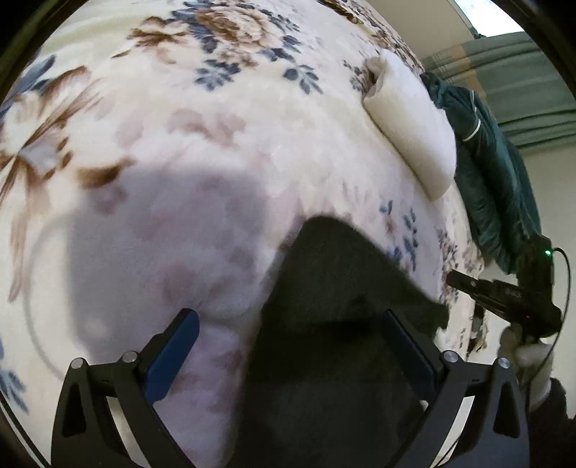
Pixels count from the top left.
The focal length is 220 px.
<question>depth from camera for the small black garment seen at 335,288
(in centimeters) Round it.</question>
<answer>15</answer>
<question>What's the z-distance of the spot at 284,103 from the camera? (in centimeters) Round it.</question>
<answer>15</answer>
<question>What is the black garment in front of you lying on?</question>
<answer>The black garment is lying on a floral fabric.</answer>
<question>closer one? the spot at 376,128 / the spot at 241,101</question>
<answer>spot at 241,101</answer>
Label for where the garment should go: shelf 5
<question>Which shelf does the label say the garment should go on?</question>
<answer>Shelf 5</answer>
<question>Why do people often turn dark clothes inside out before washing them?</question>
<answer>Turning them inside out helps to keep the outer color from fading.</answer>
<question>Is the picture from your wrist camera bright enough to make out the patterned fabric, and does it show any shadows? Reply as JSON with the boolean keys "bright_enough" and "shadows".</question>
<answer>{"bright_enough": true, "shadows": true}</answer>
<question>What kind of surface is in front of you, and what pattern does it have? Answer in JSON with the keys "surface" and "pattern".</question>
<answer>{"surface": "soft fabric", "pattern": "floral"}</answer>
